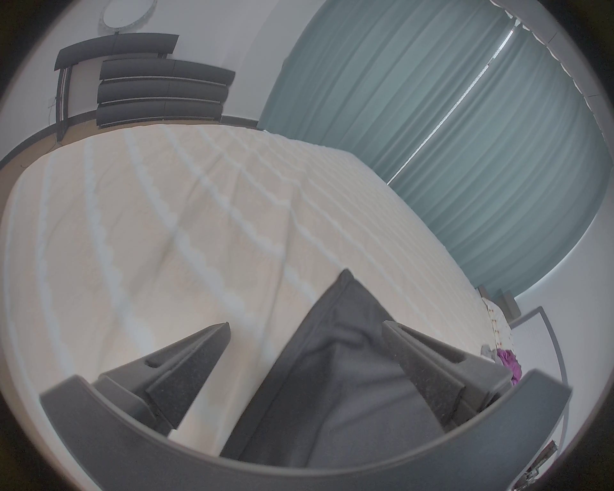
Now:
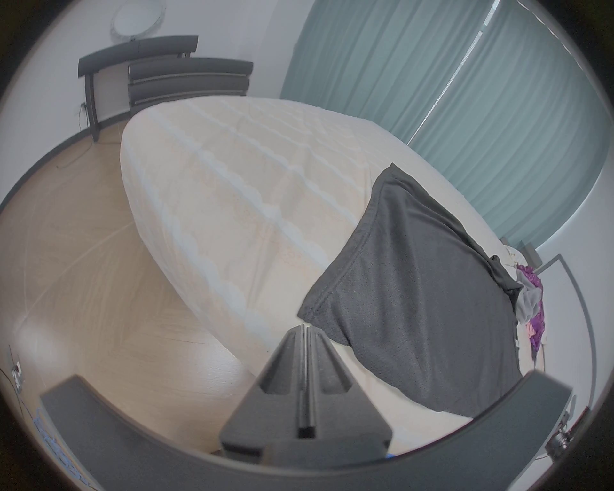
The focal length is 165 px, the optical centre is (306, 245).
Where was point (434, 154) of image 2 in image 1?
[417, 194]
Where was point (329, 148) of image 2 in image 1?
[185, 275]
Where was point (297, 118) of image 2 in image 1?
[187, 170]
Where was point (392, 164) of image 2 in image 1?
[344, 273]
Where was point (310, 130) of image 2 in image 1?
[181, 209]
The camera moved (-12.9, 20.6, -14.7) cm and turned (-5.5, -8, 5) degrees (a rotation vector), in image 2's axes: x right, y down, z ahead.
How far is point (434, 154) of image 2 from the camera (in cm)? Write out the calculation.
Match in image 1: (417, 194)
Lens distortion: too large to triangulate
Estimated depth ≈ 109.8 cm
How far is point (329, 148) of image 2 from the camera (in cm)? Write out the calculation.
Match in image 1: (185, 275)
Lens distortion: too large to triangulate
Estimated depth ≈ 28.7 cm
